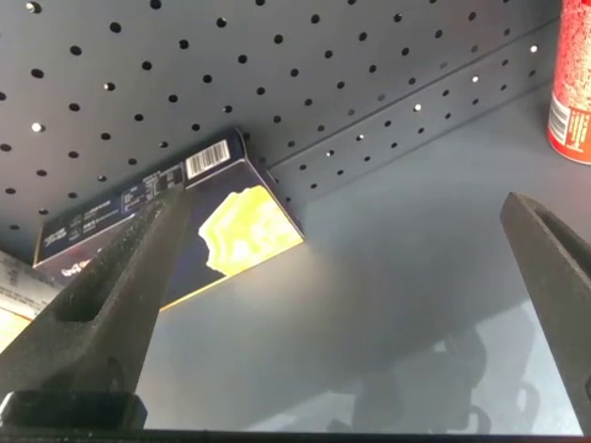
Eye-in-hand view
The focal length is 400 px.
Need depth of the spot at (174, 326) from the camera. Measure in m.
0.336
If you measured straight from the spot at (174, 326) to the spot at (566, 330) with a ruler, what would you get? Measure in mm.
302
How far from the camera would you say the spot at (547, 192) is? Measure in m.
0.283
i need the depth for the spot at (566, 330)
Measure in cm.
8.9
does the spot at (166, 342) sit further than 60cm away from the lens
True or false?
false
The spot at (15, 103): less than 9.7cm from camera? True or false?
false
